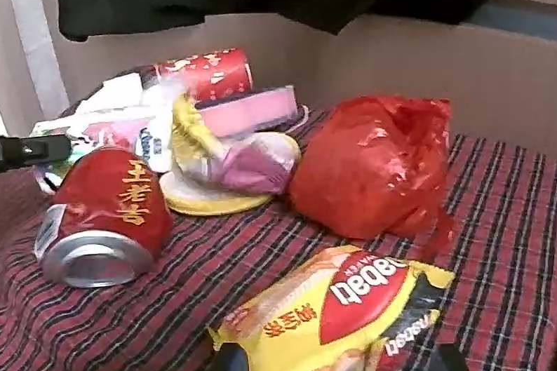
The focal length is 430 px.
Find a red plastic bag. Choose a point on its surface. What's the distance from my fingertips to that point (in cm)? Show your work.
Where the fingertips would meet: pixel (342, 361), depth ≈ 12.9 cm
Red plastic bag: pixel (370, 170), depth ≈ 22.1 cm
Ahead = object depth − fingertip depth = 22.1 − 12.9 = 9.2 cm
Right of the fingertips ≈ 1.5 cm
Down from the fingertips ≈ -7.4 cm
Total distance = √(ahead² + right² + down²) = √(9.2² + 1.5² + (-7.4)²) = 11.9 cm
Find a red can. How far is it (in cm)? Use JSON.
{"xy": [106, 219], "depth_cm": 21.2}
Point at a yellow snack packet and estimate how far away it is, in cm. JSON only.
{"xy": [334, 321], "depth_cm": 16.4}
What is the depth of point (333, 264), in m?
0.186
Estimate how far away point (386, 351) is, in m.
0.160
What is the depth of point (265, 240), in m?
0.256
